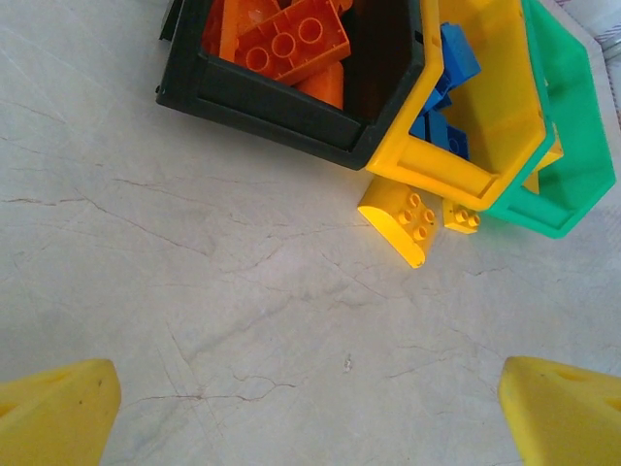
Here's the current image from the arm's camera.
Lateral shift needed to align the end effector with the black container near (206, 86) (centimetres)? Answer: left 4.4
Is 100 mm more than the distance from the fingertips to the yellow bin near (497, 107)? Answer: No.
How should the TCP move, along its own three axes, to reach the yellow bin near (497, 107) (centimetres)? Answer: right 14.7; up 3.3; forward 23.5
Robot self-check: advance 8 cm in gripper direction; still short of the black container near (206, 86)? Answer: Yes.
